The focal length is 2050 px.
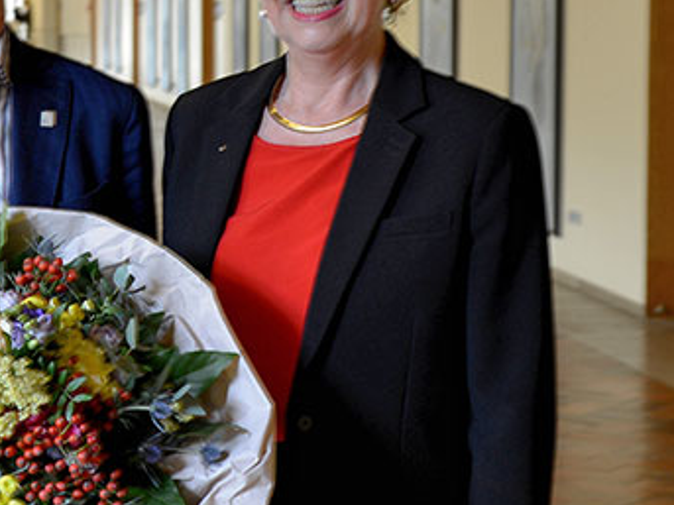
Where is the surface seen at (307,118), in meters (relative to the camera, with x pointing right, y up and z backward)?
(-0.03, 0.14, -2.24)

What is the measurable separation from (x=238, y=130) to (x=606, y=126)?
27.6 feet

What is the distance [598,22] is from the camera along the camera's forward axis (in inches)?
414

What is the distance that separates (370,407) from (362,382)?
0.03 m

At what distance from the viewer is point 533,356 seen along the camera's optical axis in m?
2.13

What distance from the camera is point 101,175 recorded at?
219cm

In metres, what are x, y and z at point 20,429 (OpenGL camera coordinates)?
(-0.27, -0.15, -1.76)

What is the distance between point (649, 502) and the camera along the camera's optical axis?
6200 millimetres

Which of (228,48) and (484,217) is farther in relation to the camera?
(228,48)

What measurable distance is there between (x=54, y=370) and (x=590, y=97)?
9089 mm

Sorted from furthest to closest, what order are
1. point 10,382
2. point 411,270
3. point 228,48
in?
point 228,48
point 411,270
point 10,382

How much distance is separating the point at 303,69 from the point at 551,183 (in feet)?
31.0

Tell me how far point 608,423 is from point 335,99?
208 inches

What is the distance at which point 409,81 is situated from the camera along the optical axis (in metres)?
2.19

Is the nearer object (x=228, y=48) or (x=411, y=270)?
(x=411, y=270)

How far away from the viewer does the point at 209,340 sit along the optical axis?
6.31 ft

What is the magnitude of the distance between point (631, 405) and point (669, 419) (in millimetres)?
263

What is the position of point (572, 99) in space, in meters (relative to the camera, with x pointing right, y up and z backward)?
(1.20, 0.80, -11.01)

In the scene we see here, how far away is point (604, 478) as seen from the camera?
6.52m

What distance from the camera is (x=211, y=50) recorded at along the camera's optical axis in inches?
901

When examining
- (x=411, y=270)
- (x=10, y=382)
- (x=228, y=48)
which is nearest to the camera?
(x=10, y=382)

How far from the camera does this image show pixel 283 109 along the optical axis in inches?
89.3
